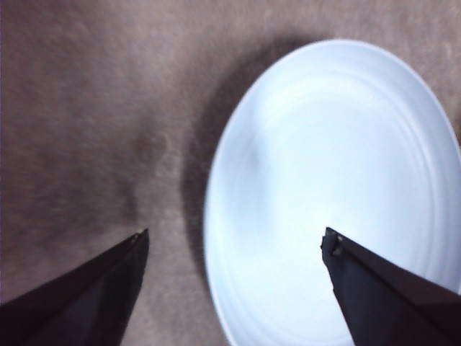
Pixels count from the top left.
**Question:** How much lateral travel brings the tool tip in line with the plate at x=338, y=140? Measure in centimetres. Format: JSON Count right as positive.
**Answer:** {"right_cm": 6.7}

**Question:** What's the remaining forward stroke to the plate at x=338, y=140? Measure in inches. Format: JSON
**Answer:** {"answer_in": 3.6}

